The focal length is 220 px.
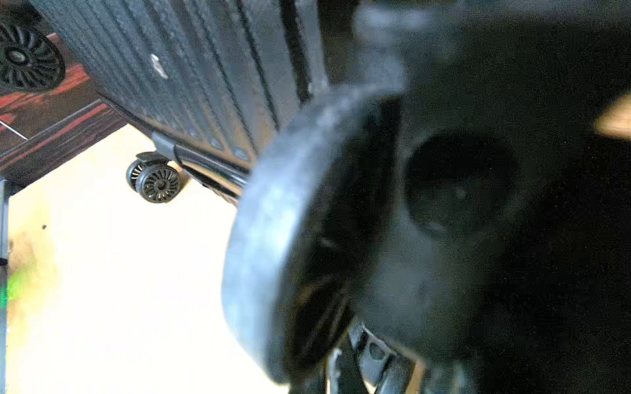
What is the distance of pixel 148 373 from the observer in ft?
0.646

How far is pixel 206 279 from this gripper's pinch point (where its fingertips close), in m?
0.187

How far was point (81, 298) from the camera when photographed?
25.4 cm

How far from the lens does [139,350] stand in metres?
0.210

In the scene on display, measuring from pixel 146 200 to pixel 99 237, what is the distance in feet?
0.228

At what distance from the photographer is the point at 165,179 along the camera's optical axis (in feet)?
1.003

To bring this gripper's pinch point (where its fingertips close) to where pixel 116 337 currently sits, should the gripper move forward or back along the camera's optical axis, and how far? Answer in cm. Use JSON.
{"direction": "forward", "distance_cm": 12.6}

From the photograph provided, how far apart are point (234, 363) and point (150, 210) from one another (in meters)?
0.236

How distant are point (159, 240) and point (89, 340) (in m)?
0.106

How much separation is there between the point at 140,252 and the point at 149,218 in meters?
0.047

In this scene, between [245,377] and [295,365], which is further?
[245,377]

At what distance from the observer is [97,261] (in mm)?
280

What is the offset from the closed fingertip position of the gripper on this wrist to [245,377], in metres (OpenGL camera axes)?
(-0.059, -0.088, -0.085)

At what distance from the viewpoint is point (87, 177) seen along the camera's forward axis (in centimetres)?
38.9

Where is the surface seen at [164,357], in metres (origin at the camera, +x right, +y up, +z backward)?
(-0.139, -0.138, -0.202)

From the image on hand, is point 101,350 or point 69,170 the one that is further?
point 69,170

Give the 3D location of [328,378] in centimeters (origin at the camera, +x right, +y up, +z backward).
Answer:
(0.3, -5.1, -6.6)

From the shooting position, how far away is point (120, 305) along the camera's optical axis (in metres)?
0.240

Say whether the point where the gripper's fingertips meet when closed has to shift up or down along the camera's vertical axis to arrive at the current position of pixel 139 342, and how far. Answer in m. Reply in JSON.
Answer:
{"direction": "down", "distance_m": 0.082}

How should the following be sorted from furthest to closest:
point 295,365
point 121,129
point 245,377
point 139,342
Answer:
point 121,129
point 139,342
point 245,377
point 295,365

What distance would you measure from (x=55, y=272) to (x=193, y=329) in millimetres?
234

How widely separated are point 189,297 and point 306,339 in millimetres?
230

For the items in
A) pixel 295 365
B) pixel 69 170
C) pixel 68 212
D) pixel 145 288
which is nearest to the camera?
pixel 295 365

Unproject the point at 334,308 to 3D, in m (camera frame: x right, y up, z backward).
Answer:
(0.004, -0.026, -0.055)

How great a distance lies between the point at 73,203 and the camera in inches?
14.01

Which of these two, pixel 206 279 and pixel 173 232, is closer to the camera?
pixel 206 279

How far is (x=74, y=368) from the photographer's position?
213mm
